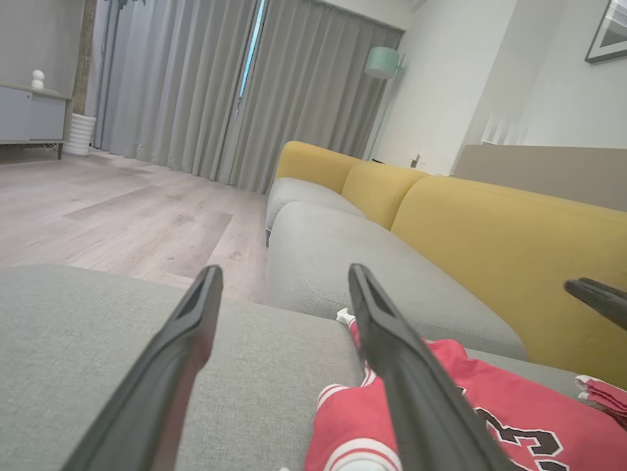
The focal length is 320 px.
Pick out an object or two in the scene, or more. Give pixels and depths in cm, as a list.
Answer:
- garment [518, 419]: 33.0 cm

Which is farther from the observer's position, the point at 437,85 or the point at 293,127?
the point at 293,127

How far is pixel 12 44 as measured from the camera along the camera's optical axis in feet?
6.461

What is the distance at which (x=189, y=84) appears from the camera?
326.5 cm

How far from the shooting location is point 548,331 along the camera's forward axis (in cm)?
77.0

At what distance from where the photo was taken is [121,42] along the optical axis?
3.055 meters

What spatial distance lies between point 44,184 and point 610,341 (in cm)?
246.0

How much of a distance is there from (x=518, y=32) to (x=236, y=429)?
2.255 meters

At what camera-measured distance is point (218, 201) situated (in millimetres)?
2632

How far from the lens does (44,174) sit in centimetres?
187.9

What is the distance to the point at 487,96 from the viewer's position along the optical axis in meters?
1.838

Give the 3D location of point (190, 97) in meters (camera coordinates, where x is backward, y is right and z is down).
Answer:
(-3.297, -1.292, -1.448)

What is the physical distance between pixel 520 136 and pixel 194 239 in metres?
1.843

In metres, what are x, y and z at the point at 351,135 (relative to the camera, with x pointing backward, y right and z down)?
(-3.625, 0.407, -1.103)

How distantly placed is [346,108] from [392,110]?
0.612 meters

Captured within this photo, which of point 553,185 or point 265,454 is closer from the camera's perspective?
point 265,454

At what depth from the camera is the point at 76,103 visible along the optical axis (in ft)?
8.397

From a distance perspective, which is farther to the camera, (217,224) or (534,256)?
(217,224)
